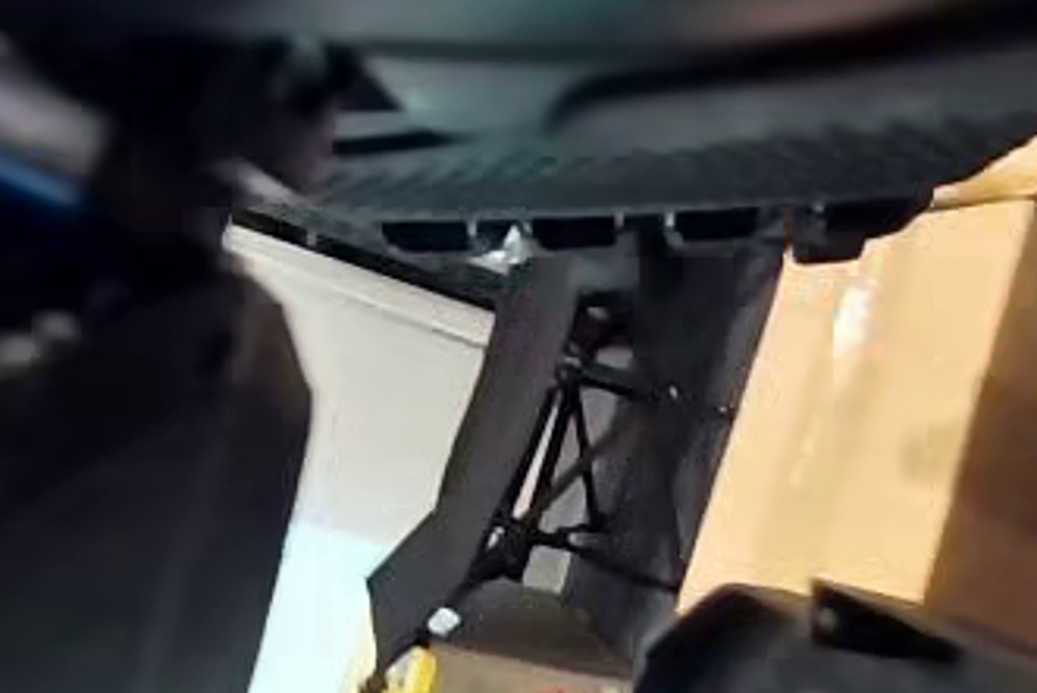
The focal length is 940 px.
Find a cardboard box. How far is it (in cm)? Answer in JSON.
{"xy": [960, 406], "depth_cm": 24.6}
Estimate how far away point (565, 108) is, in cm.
6.4
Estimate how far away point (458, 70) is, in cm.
5.8
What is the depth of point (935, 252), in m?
0.284
